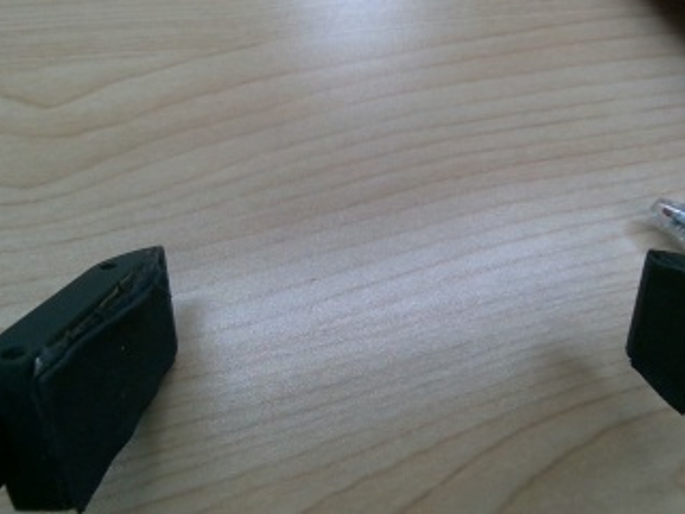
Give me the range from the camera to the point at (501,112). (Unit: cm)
12.8 cm.
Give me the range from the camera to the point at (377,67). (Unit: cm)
13.3 cm.
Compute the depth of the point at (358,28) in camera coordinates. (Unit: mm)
139 mm.
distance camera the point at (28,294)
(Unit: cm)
10.1 cm.
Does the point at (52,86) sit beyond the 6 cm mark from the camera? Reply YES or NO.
YES.
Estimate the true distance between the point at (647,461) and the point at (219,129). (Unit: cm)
12.3 cm.
